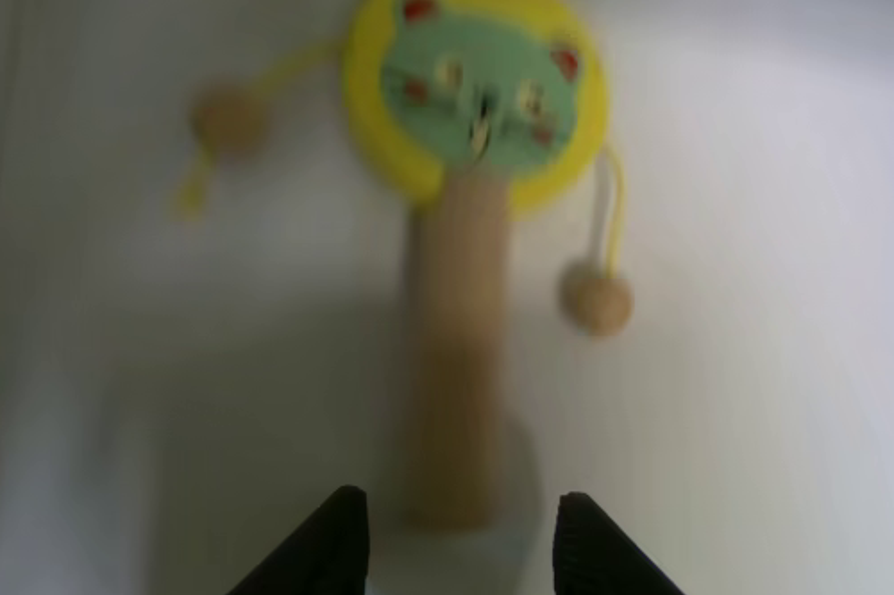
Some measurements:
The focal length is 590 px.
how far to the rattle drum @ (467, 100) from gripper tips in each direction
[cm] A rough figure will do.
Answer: 0 cm to the right; 6 cm up; 7 cm forward.
